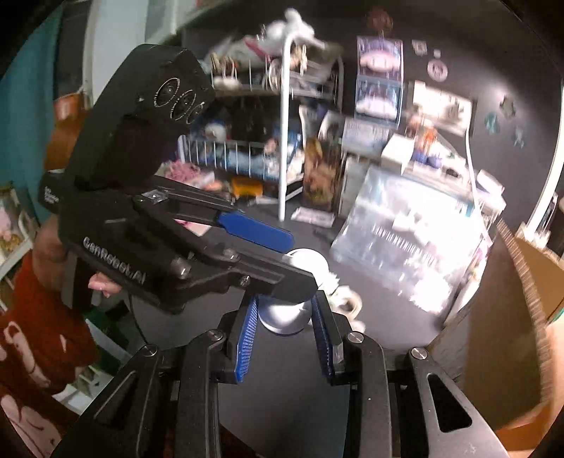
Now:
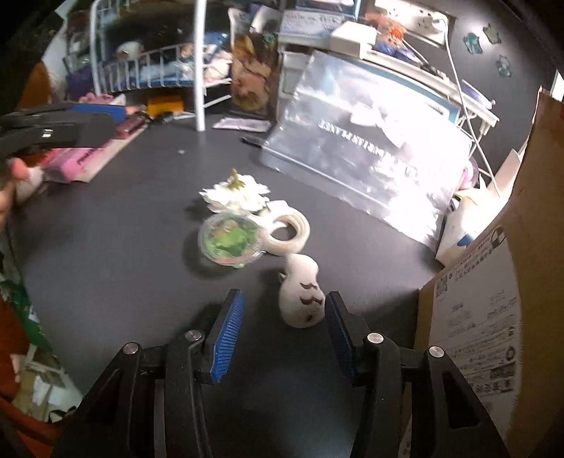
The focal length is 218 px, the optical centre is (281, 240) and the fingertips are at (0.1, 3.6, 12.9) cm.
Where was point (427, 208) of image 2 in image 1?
[443, 288]
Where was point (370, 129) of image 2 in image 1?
[405, 233]
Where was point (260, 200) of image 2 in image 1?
[333, 285]
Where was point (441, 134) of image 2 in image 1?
[457, 230]
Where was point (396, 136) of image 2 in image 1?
[424, 236]
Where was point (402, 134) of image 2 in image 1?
[429, 235]
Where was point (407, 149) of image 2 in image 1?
[430, 246]
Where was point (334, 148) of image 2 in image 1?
[380, 247]
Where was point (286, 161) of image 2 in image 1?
[348, 256]
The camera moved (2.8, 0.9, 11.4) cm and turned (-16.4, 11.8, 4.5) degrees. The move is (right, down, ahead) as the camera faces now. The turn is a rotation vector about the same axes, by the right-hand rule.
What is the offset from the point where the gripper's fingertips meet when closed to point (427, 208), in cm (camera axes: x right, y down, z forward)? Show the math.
In image 1: (443, 288)
Lens distortion: too large to triangulate
Estimated depth ≈ 20.7 cm
Right of the camera ≈ 16.8 cm
Down from the camera ≈ -3.6 cm
Offset = (right, down, depth) - fingertips = (16.8, -3.6, 20.7) - (0.1, 3.6, 12.9) = (16.7, -7.2, 7.8) cm
Is that point where the fingertips would close? no
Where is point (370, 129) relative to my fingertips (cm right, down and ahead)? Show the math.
In image 1: (405, 233)
Lens distortion: too large to triangulate
Estimated depth ≈ 20.7 cm
Right of the camera ≈ 10.0 cm
Down from the camera ≈ -12.5 cm
Offset = (right, down, depth) - fingertips = (10.0, -12.5, 20.7) - (0.1, 3.6, 12.9) = (9.9, -16.1, 7.8) cm
Is that point where the fingertips would close? no
